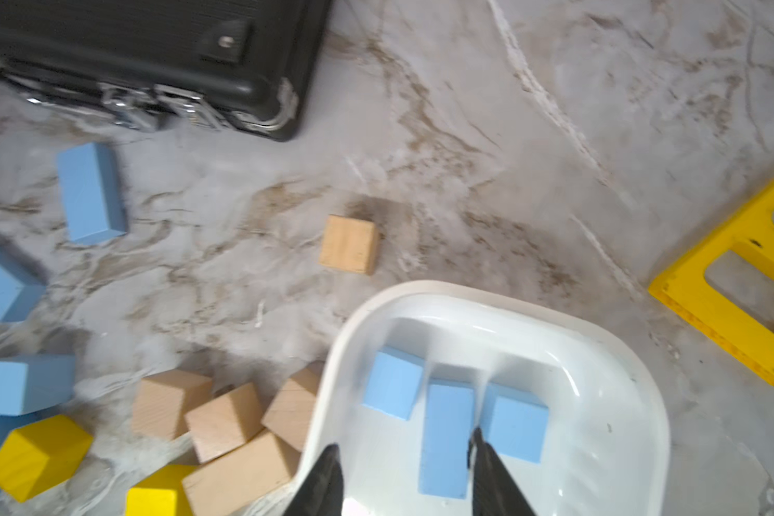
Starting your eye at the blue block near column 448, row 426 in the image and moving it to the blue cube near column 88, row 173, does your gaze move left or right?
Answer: Left.
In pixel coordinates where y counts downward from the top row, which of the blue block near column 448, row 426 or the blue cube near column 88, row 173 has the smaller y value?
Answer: The blue cube.
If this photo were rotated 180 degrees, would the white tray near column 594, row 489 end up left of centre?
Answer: Yes.
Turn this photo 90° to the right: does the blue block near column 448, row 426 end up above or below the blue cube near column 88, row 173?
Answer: Below.
